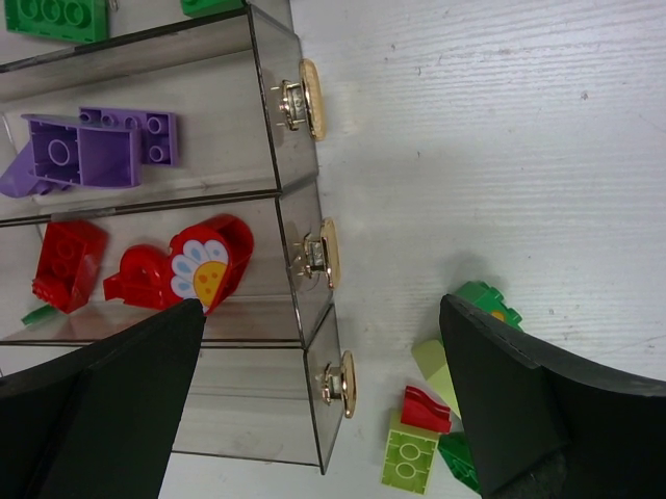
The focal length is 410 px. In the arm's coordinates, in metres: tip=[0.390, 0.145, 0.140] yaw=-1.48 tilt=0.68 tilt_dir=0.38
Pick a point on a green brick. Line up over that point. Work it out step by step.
Green brick: at (79, 21)
Spot straight below the gripper: (368, 242)
Gap right in the picture ≈ -0.172 m
Gap up in the picture ≈ 0.134 m
Picture right, in the arm's axes = (cos(yaw), sin(yaw)) = (cos(-1.48), sin(-1.48)) = (0.091, -0.996)
Picture up, in the arm's axes = (-sin(yaw), cos(yaw)) = (0.996, 0.091)
Move = gap right × picture right + gap up × picture up = -0.172 × (0.091, -0.996) + 0.134 × (0.996, 0.091) = (0.118, 0.184) m
Goal = tip + move = (0.390, 0.145) + (0.118, 0.184) = (0.508, 0.329) m
Distance to move = √(0.118² + 0.184²) = 0.219 m
Lined up to begin with (within 0.02 m)? 0.219 ≥ 0.02, so no
